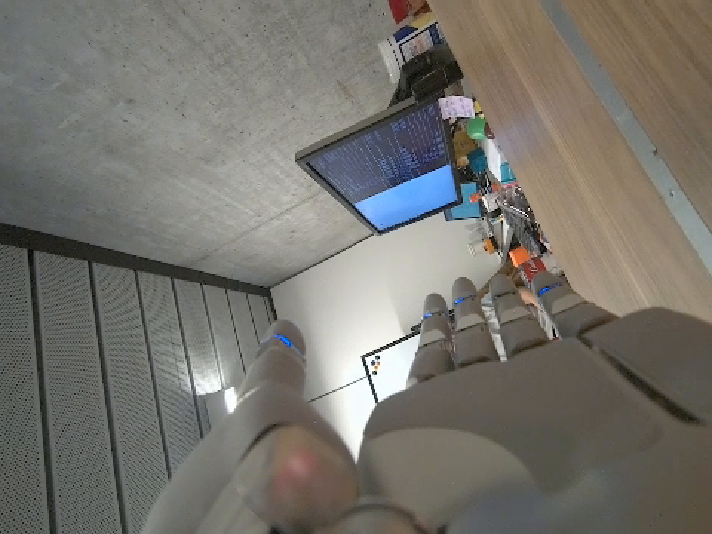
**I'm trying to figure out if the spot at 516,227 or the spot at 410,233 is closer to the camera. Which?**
The spot at 516,227

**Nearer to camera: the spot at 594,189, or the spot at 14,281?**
The spot at 594,189

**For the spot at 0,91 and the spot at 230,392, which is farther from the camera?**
The spot at 230,392

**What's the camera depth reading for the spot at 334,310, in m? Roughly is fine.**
2.5 m

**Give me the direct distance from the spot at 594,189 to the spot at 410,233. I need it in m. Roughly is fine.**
2.2 m

